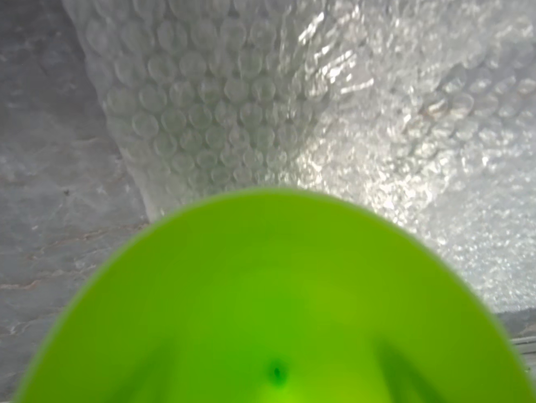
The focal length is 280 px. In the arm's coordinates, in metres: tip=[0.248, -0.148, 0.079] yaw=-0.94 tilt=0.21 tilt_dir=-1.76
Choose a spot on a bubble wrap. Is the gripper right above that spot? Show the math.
Bubble wrap: at (435, 84)
Where the gripper would land: (251, 211)
Error right in the picture ≈ 0.081 m
Error up in the picture ≈ 0.061 m
Picture right, in the arm's axes = (cos(yaw), sin(yaw)) = (cos(-0.94), sin(-0.94)) = (0.590, -0.808)
Picture up, in the arm's axes = (-sin(yaw), cos(yaw)) = (0.808, 0.590)
Move = error right × picture right + error up × picture up = 0.081 × (0.590, -0.808) + 0.061 × (0.808, 0.590) = (0.097, -0.029) m
New position = tip + move = (0.248, -0.148) + (0.097, -0.029) = (0.345, -0.177) m
Distance to move = √(0.097² + (-0.029)²) = 0.101 m
Lined up (within 0.02 m)? 0.101 ≥ 0.02, so no
